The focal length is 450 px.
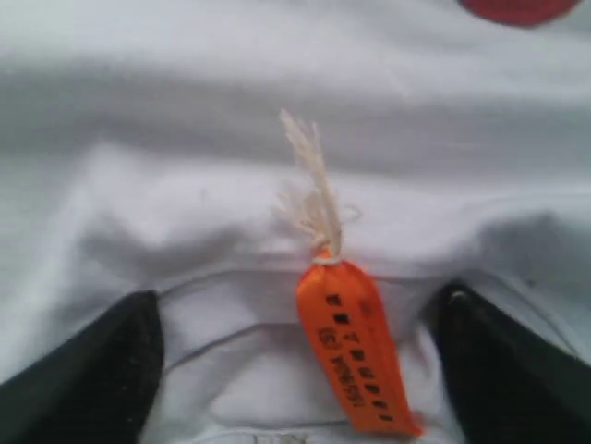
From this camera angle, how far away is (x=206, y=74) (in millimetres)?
110

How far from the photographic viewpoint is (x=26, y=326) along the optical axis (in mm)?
121

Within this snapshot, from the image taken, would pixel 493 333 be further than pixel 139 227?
No

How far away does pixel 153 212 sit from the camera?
11.4 cm

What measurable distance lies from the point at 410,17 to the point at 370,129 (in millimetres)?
27

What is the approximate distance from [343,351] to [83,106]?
8.4 cm

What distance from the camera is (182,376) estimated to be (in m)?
0.119

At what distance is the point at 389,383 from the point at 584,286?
49 millimetres

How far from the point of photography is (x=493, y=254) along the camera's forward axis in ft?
0.335

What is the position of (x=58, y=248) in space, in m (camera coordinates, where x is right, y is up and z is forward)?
(-0.060, -0.012, 0.117)

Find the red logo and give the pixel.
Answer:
(517, 8)

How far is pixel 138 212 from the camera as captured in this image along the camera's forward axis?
0.114 m

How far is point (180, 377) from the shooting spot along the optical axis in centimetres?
11.9

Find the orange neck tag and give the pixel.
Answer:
(355, 351)

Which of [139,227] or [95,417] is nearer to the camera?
[95,417]

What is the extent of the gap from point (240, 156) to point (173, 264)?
0.032m

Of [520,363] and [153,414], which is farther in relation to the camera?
[153,414]

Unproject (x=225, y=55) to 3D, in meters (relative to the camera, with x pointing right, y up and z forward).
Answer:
(-0.016, 0.035, 0.109)

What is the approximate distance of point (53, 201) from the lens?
115mm
